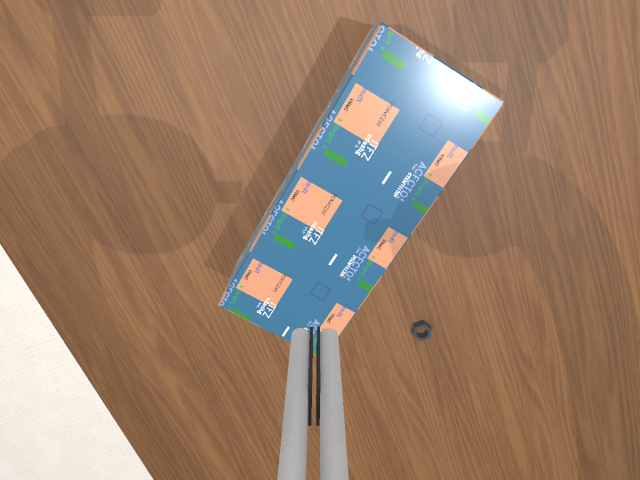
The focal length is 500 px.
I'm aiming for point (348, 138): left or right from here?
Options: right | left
right
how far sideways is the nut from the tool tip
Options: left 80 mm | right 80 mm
right 80 mm
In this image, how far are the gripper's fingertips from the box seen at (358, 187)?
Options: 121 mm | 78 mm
121 mm
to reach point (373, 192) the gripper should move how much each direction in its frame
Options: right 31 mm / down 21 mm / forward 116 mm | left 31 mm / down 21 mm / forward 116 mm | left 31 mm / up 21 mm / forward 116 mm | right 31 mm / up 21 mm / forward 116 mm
right 31 mm / up 21 mm / forward 116 mm
